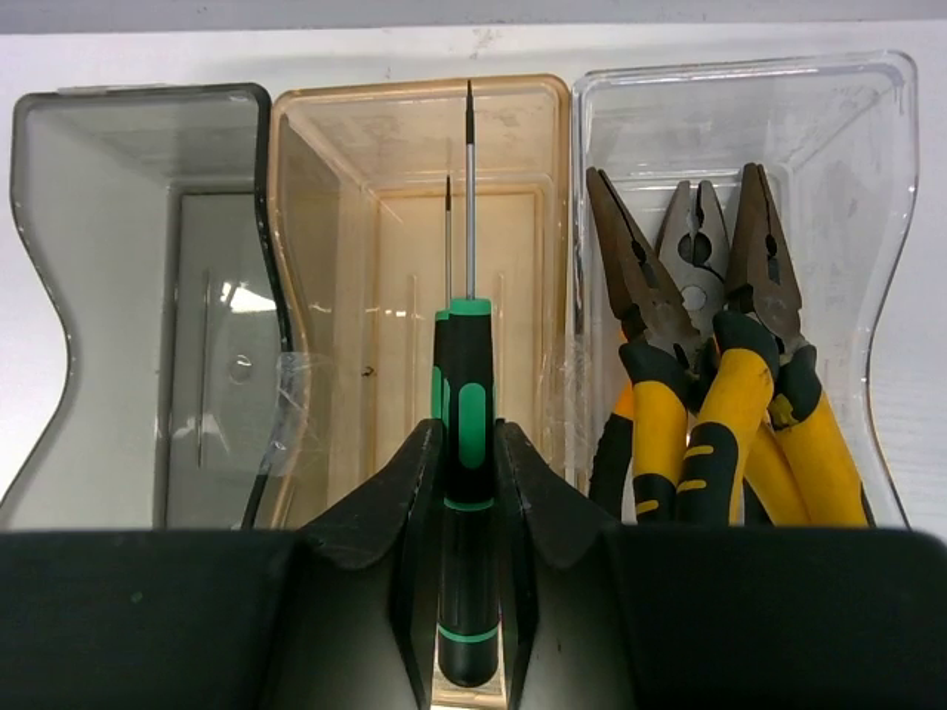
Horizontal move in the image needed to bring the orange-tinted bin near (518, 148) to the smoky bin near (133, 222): left.
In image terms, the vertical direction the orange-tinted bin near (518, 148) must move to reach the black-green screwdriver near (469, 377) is down.
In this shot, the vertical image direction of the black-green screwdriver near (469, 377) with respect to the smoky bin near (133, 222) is down.
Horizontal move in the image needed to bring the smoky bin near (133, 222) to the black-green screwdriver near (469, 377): right.
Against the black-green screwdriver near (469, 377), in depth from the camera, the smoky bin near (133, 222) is farther.
